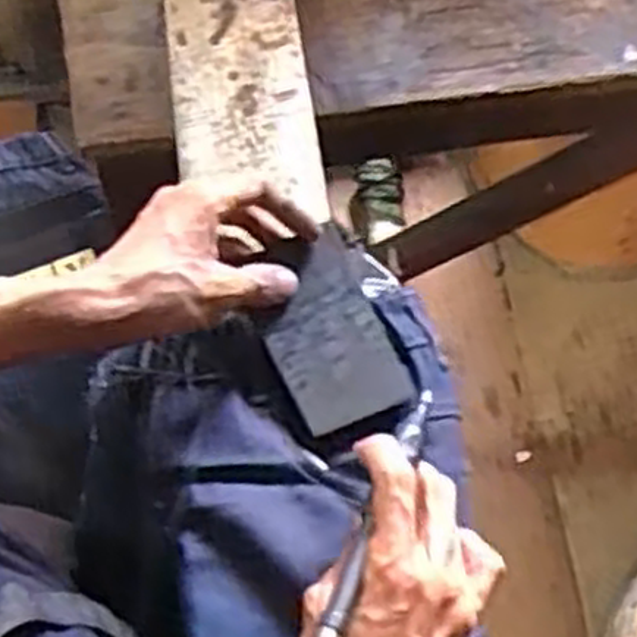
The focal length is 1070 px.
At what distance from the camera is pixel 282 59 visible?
781 millimetres

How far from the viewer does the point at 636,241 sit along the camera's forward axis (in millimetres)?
1622

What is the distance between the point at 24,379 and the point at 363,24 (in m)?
0.554

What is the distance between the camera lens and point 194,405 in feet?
2.104

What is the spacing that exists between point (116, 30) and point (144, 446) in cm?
35.8

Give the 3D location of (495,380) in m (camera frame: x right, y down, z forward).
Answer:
(0.266, 0.093, 1.661)

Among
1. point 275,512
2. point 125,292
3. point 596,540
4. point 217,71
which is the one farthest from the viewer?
point 596,540

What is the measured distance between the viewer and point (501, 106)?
2.678ft

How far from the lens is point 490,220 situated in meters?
1.019

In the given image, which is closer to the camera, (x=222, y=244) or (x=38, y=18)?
(x=222, y=244)

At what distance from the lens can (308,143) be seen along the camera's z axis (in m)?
0.746

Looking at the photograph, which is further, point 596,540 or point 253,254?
point 596,540

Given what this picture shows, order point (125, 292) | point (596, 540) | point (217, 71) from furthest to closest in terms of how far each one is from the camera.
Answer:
point (596, 540)
point (217, 71)
point (125, 292)

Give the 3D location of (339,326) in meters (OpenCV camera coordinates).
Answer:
(0.012, 0.005, 0.649)

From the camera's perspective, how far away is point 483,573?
0.583m

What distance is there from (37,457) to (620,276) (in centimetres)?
95.2

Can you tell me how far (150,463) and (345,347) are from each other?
13.5 centimetres

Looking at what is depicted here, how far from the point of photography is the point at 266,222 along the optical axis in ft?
2.132

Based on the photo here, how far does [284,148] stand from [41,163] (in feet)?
1.732

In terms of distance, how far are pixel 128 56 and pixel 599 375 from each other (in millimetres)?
1072

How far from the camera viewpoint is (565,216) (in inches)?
61.84

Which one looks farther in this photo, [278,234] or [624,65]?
[624,65]

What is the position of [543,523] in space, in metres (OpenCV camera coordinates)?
(0.322, 0.292, 1.600)
